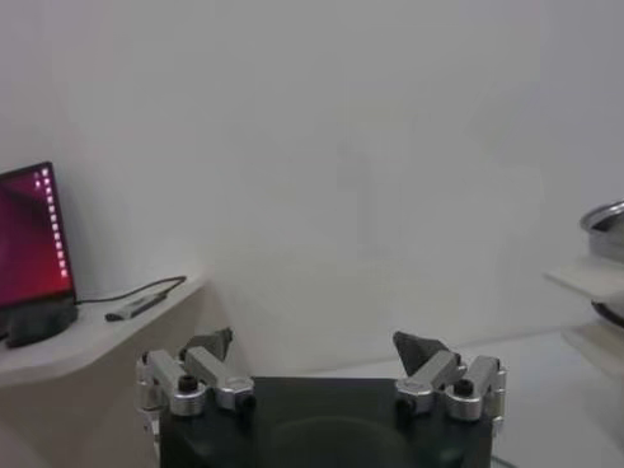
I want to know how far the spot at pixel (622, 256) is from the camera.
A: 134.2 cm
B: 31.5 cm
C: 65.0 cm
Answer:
B: 31.5 cm
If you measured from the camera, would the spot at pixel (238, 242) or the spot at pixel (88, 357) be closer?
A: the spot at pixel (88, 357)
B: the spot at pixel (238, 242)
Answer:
A: the spot at pixel (88, 357)
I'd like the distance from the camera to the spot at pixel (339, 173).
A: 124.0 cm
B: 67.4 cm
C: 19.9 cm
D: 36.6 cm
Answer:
B: 67.4 cm
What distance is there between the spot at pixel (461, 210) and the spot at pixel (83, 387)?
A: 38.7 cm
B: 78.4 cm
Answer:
B: 78.4 cm
